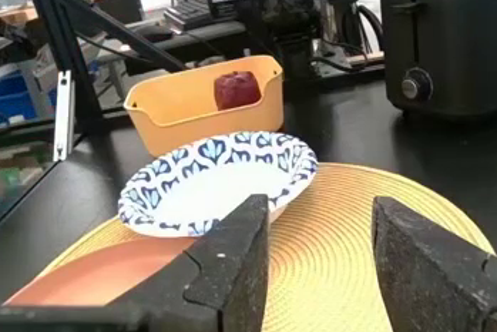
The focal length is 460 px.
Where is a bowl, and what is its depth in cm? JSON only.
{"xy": [185, 190], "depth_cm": 46.0}
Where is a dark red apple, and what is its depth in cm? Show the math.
Pixel: (237, 90)
Opposite edges: (215, 94), (258, 84)
Apparent span = √((258 − 215)² + (94 − 84)²) = 44 px
Physical span ≈ 5.7 cm
Depth = focal length × physical span / apparent span = 460 × 5.7 / 44 = 59.6 cm
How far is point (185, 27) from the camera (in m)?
1.184
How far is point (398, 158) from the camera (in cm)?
48.9
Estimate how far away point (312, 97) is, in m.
0.725
